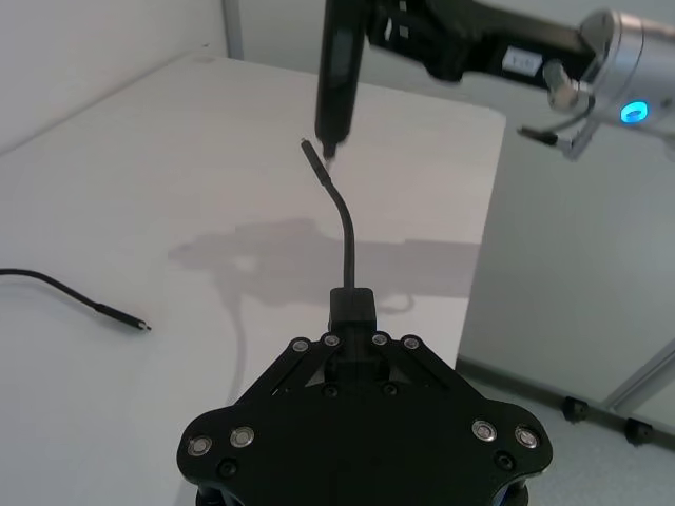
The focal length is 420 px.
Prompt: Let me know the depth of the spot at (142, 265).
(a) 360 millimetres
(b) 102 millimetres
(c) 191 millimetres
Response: a

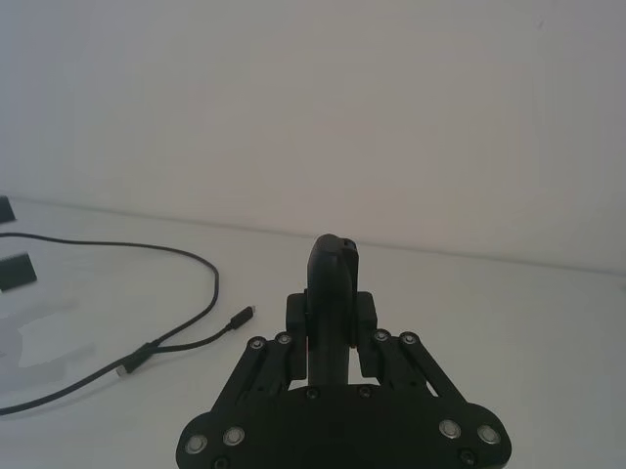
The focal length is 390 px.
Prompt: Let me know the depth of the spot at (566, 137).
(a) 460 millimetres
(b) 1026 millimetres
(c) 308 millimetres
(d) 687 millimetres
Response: a

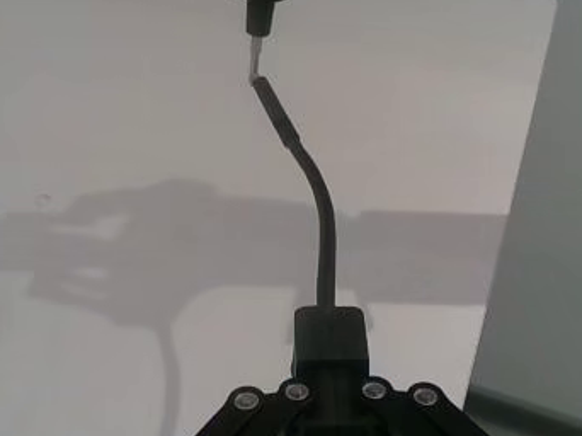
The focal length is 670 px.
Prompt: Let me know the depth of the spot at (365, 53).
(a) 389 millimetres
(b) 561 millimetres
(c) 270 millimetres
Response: b

